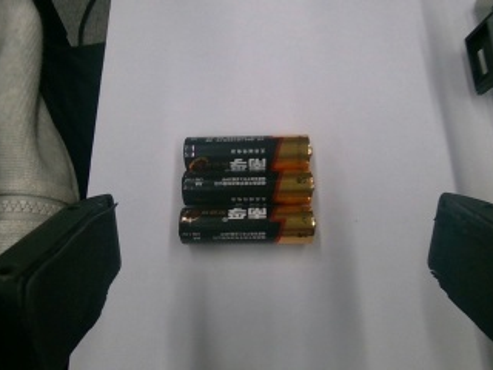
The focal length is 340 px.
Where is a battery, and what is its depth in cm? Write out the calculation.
Pixel: (221, 153)
Edges: (184, 154), (310, 154)
Span in the image = 310 - 184 = 126 px
Physical span ≈ 4.8 cm
Distance = focal length * physical span / span in the image = 340 * 4.8 / 126 = 13.0 cm
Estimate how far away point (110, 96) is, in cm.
15.4
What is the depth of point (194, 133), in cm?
14.6
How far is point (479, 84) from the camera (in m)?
0.14
